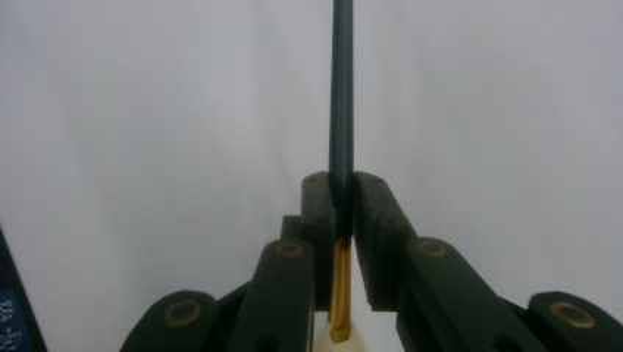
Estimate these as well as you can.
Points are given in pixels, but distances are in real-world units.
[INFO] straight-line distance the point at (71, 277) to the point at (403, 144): 197mm
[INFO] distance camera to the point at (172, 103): 182mm
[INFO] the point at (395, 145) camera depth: 181mm
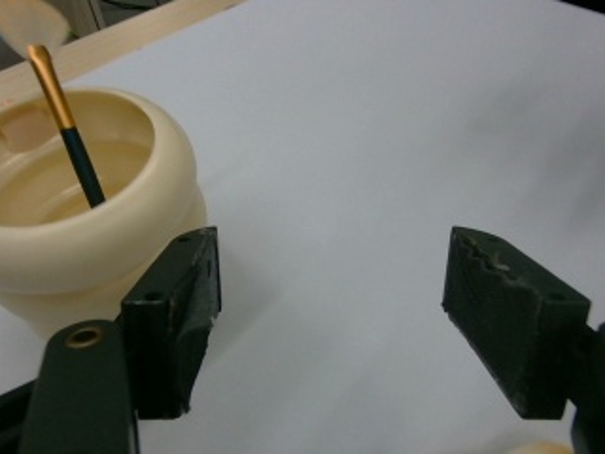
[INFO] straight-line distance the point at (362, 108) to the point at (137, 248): 250mm
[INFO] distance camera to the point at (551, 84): 381mm
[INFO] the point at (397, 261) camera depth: 254mm
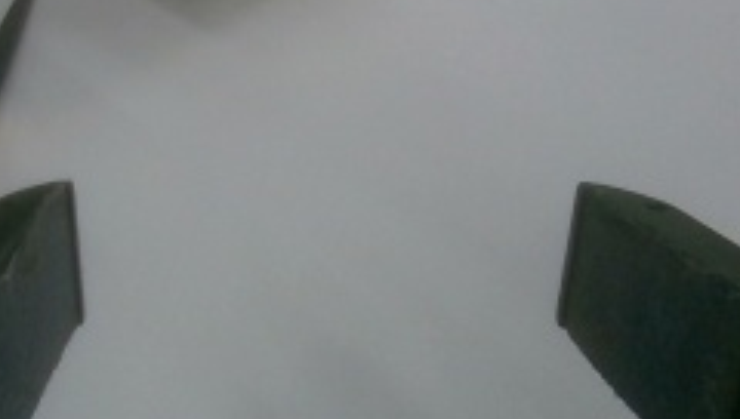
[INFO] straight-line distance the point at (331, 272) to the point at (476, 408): 60mm
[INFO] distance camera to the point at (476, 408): 192mm
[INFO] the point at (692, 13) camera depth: 306mm
